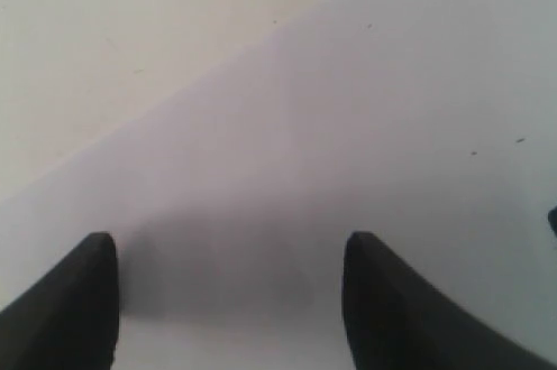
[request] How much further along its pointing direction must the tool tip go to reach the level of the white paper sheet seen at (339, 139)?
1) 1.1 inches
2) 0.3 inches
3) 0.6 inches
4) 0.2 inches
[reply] 1)
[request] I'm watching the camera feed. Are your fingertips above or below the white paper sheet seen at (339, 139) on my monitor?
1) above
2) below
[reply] 2)
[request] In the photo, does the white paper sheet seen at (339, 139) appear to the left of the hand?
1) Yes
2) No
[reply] 2)
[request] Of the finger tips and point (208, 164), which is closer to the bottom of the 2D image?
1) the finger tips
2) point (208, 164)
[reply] 1)
